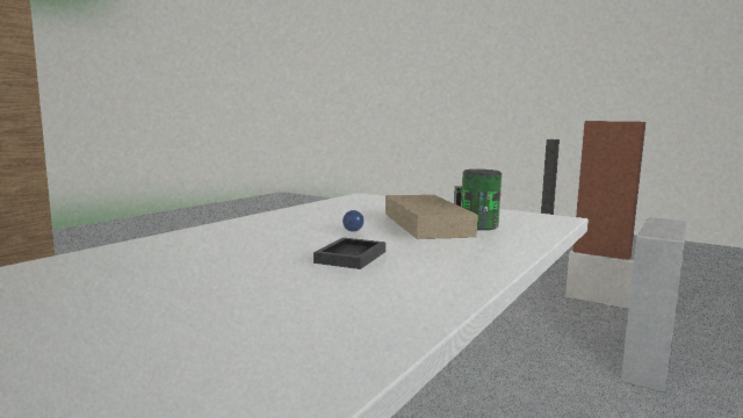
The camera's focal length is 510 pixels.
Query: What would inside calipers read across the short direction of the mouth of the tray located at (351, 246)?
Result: 57 millimeters
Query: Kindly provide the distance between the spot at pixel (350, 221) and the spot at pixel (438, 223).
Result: 157 millimeters
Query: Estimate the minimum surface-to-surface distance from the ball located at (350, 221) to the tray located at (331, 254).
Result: 95 millimeters
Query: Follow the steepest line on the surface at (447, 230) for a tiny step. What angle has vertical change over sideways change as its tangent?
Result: 90°
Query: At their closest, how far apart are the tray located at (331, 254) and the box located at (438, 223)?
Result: 103 millimeters
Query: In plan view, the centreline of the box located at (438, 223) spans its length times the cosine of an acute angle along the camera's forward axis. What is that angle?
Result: 12°
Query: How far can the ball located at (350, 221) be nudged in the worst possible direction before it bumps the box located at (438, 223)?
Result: 79 millimeters
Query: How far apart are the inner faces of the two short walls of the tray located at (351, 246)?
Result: 85 millimeters
